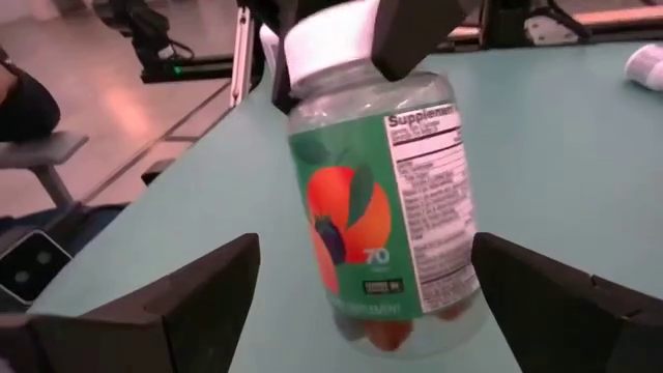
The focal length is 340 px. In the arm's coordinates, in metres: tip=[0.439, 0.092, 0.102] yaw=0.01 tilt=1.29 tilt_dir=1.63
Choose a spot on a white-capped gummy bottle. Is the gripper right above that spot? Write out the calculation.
White-capped gummy bottle: pixel (376, 140)
Spot straight below the gripper: (364, 246)
Error right in the image ≈ 0.009 m
Error up in the image ≈ 0.011 m
Image right, in the arm's axes = (cos(yaw), sin(yaw)) = (cos(0.01), sin(0.01)) = (1.000, 0.010)
Image up, in the arm's axes = (-sin(yaw), cos(yaw)) = (-0.010, 1.000)
Move = error right × image right + error up × image up = 0.009 × (1.000, 0.010) + 0.011 × (-0.010, 1.000) = (0.009, 0.011) m
Goal = tip + move = (0.439, 0.092) + (0.009, 0.011) = (0.448, 0.103) m
Length of the move = √(0.009² + 0.011²) = 0.014 m
Lined up (within 0.02 m)? 0.014 < 0.02, so yes
